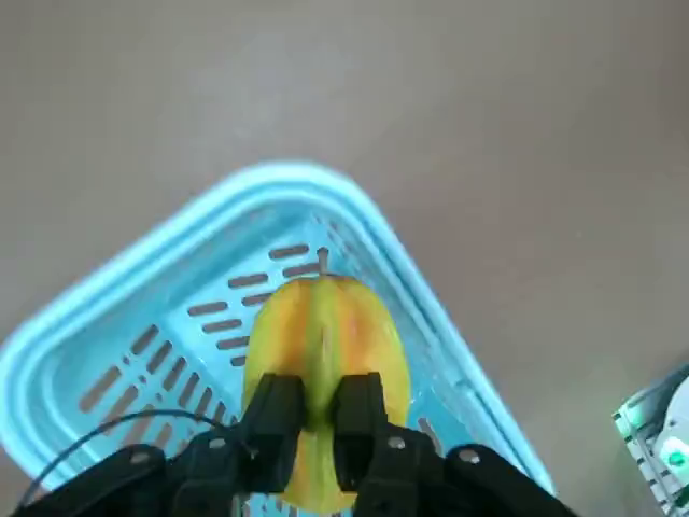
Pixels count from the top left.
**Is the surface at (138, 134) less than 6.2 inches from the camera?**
Nope

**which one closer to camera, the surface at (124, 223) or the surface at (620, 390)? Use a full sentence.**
For the surface at (124, 223) versus the surface at (620, 390), closer to the camera is the surface at (124, 223).

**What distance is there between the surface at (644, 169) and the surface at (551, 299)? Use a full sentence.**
Measured in 3D, the distance from the surface at (644, 169) to the surface at (551, 299) is 6.5 inches.

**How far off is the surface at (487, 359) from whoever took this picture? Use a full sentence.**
The camera sees the surface at (487, 359) at a depth of 17.8 inches.

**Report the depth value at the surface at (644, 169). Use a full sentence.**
In camera coordinates, the surface at (644, 169) has a depth of 17.0 inches.

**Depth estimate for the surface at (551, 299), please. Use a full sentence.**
The z-distance from the camera to the surface at (551, 299) is 17.7 inches.

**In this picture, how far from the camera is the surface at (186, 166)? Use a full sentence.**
From the lens, the surface at (186, 166) is about 14.4 inches away.

